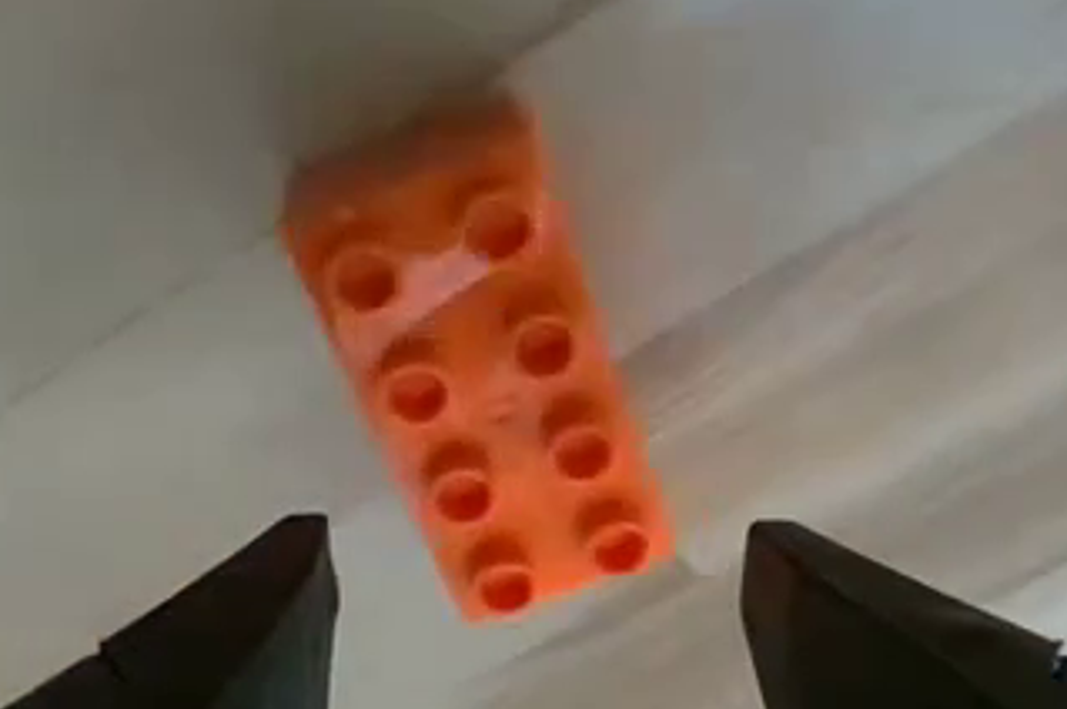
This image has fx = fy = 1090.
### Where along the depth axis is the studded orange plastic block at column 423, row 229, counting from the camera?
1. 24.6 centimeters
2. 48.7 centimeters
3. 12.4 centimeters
3.

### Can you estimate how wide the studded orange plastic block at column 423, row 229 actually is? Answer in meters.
0.030 meters

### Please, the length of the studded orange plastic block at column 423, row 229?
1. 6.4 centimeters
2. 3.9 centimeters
1.

